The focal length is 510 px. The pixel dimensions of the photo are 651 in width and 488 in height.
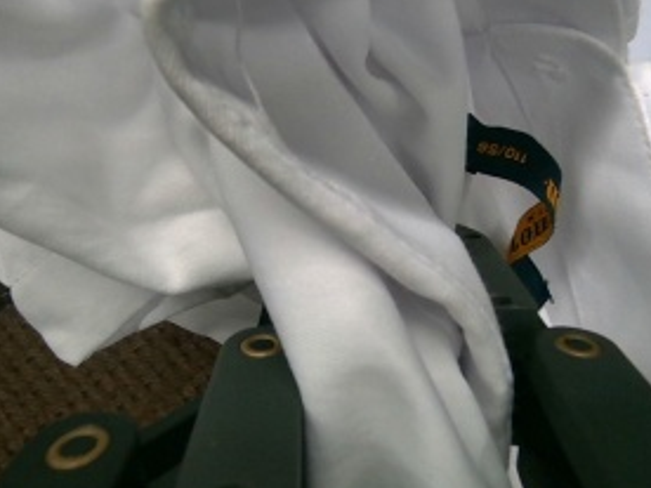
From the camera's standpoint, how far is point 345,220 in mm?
72

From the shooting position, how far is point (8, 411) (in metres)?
0.347

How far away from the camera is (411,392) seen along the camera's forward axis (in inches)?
2.62

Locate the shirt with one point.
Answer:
(307, 166)

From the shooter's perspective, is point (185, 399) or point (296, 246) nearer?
point (296, 246)

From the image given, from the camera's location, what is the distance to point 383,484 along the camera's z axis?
0.202 ft

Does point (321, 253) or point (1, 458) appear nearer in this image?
point (321, 253)

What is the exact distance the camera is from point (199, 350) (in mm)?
340

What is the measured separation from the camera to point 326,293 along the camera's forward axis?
0.072 meters

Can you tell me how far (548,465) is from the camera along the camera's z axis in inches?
2.66

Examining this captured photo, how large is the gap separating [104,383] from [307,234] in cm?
31.7

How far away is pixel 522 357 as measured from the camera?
0.258 ft

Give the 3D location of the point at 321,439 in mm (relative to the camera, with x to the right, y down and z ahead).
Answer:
(0, 24, 64)

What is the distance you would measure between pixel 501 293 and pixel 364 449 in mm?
40

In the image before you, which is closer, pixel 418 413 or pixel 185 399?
pixel 418 413

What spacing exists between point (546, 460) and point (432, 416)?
0.018 m

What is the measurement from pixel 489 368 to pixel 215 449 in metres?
0.040

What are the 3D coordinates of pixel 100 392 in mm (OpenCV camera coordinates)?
(-148, 98, 340)
